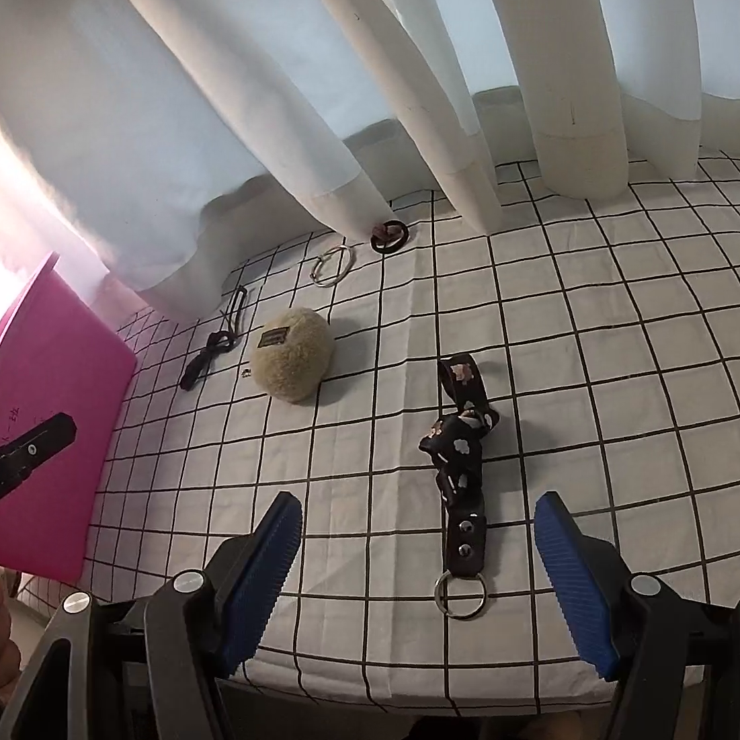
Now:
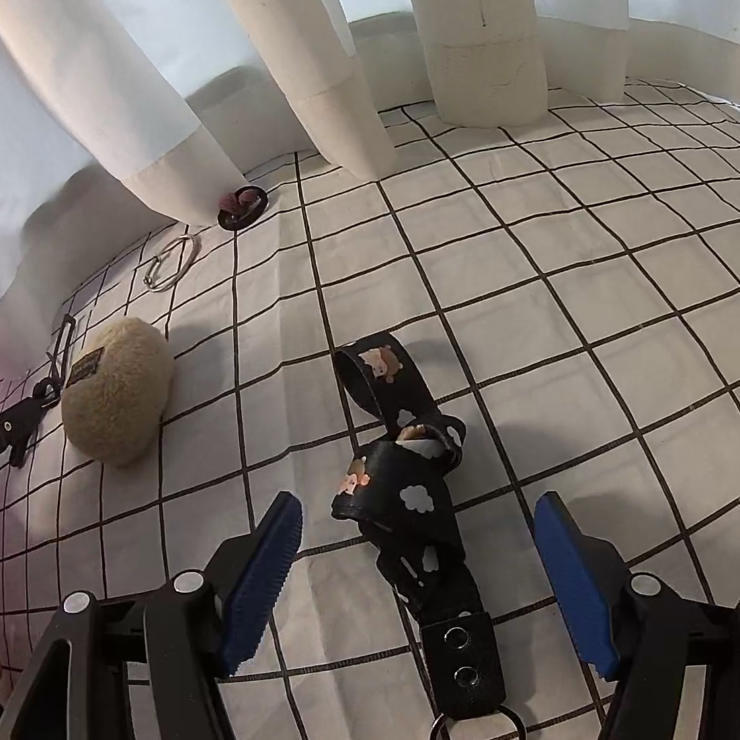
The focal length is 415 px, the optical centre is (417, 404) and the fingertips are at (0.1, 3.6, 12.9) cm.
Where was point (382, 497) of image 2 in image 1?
[445, 442]
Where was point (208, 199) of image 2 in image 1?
[363, 223]
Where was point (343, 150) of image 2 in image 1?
[464, 208]
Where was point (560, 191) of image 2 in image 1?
[612, 265]
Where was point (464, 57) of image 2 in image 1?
[560, 145]
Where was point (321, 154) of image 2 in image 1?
[449, 201]
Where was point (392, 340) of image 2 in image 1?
[470, 360]
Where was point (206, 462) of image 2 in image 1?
[349, 409]
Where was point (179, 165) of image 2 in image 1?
[343, 196]
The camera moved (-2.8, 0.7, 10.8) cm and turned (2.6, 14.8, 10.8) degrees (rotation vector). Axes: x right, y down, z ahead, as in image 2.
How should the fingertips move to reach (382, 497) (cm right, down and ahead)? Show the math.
Match in image 1: (445, 442)
Lens distortion: small
Without the rotation = (445, 442) rotated by (-2.6, -14.8, -10.8) degrees = (346, 466)
Shift in x = 346 - 382 = -36 px
Pixels from centre = 346 - 417 = -71 px
Depth = (focal length * move right - pixels from centre * move ahead) / shift = (415 * (-2.8) - (-71) * 10.8) / (-36) = (-1162 - (-766.8)) / (-36) = -395.2 / (-36) = 11.0 cm
Right of the camera = (x - centre x) * depth / focal length = (382 - 417) * 11.0 / 415 = -0.9 cm
Down from the camera = (y - centre y) * depth / focal length = (497 - 404) * 11.0 / 415 = 2.5 cm
Offset = (right, down, depth) - fingertips = (-0.9, 2.5, 11.0) - (0.1, 3.6, 12.9) = (-1.0, -1.1, -1.9) cm
Would the fingertips close on that exact spot? maybe
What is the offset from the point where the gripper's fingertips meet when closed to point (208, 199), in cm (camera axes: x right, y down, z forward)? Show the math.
Match in image 1: (363, 223)
Lens distortion: too large to triangulate
Depth by eye ≈ 22.6 cm
Right of the camera ≈ -14.0 cm
Down from the camera ≈ -13.7 cm
Offset = (right, down, depth) - fingertips = (-14.0, -13.7, 22.6) - (0.1, 3.6, 12.9) = (-14.1, -17.3, 9.7) cm
Would the fingertips close on that exact spot? no
